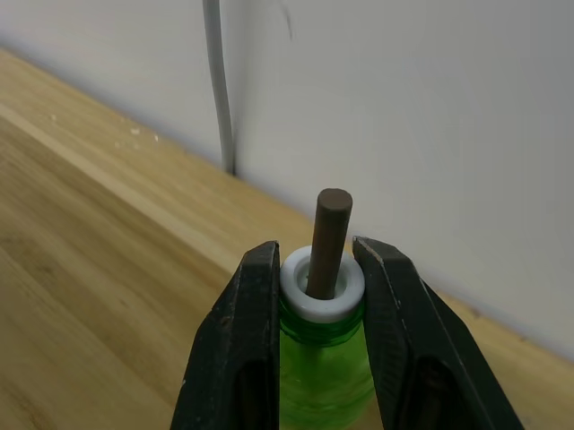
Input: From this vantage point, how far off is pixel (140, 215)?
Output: 22.8 centimetres.
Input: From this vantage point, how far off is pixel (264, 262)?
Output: 8.3 centimetres.
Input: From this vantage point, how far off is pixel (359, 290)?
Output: 8.3 centimetres.
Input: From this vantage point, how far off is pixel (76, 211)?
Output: 22.6 centimetres.
